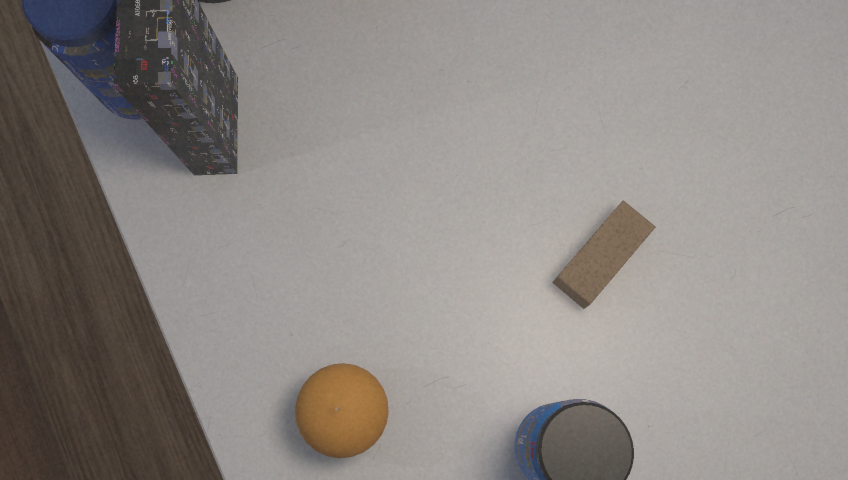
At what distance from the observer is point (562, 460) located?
542mm

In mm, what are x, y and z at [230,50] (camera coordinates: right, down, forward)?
(-165, -161, 733)

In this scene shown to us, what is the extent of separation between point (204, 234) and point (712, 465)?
43.9cm

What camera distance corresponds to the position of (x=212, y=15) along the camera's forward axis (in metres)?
0.740

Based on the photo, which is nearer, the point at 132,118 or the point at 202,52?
the point at 202,52

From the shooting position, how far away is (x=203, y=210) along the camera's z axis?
703 millimetres

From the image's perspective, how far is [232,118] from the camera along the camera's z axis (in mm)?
697

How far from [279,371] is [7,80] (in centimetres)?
100.8

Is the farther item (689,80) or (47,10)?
(689,80)

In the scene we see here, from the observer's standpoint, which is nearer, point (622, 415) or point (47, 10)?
point (47, 10)

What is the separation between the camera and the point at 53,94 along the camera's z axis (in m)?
1.414

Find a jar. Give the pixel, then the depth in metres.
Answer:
[574, 443], 0.544 metres

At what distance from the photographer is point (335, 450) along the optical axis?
613mm

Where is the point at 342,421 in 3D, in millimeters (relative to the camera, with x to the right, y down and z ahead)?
(-57, 128, 606)

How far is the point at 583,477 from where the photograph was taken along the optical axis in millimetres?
539

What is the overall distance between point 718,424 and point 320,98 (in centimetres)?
41.4

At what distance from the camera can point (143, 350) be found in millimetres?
1325

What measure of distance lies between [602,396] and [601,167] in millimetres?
186
